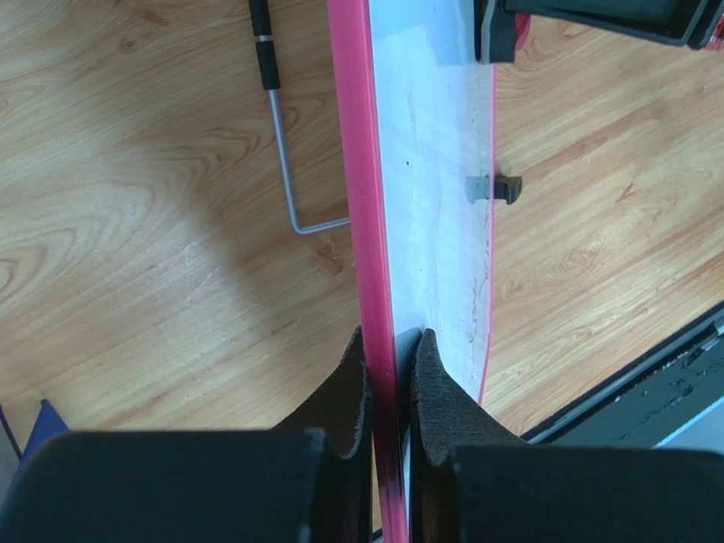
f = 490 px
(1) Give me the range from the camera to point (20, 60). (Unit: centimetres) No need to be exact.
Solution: Approximately 26 centimetres
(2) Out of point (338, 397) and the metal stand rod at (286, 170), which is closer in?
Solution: Point (338, 397)
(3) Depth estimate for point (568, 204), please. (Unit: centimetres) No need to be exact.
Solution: Approximately 41 centimetres
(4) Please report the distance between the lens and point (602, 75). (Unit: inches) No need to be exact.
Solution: Approximately 15 inches
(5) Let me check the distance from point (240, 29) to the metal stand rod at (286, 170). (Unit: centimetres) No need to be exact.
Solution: Approximately 8 centimetres
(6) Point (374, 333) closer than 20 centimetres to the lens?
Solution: Yep
